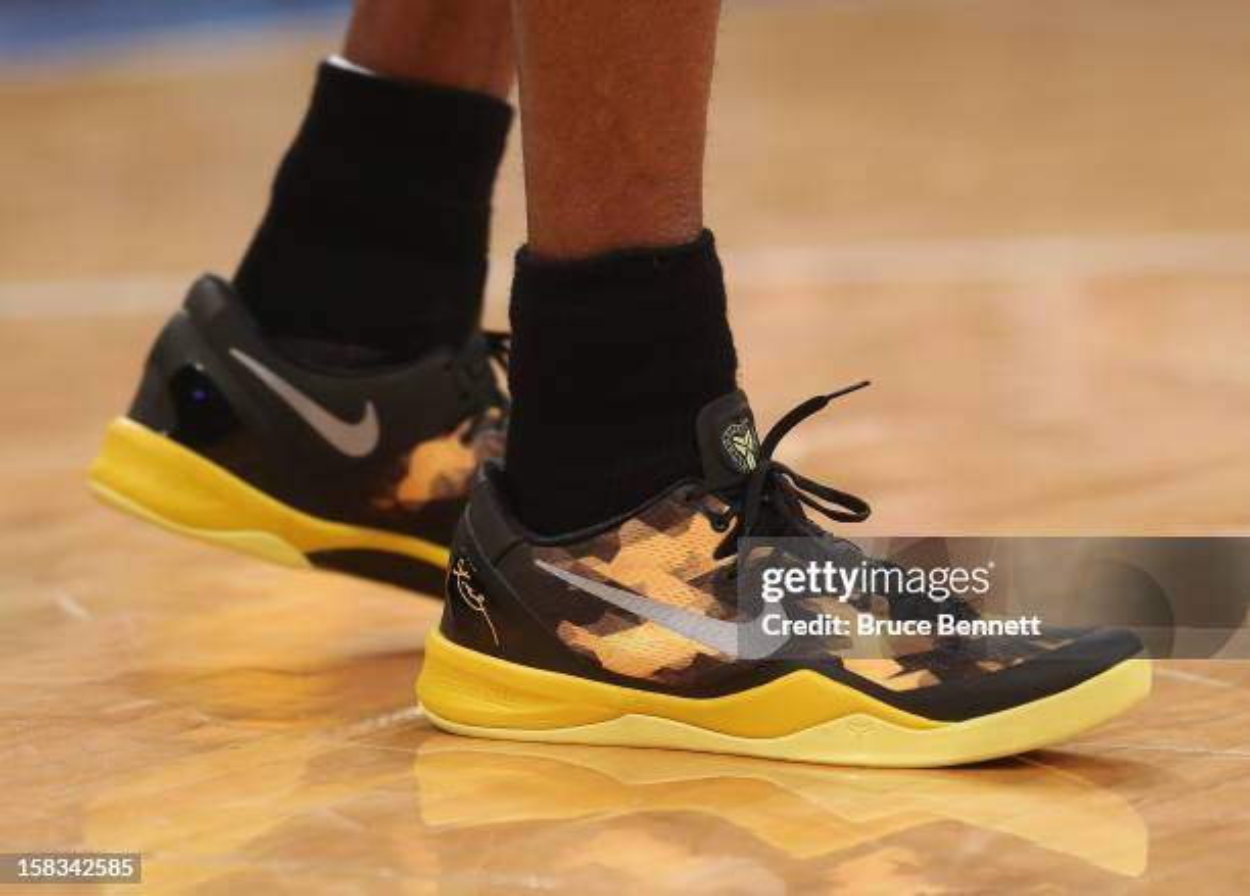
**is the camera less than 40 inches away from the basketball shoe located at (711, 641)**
no

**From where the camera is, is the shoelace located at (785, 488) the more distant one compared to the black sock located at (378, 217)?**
no

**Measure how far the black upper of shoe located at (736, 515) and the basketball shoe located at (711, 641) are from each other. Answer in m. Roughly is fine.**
0.06 meters

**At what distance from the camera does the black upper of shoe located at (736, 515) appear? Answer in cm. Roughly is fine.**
147 centimeters

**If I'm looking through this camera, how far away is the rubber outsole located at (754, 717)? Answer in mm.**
1460 millimeters

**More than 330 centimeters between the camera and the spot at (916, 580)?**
no

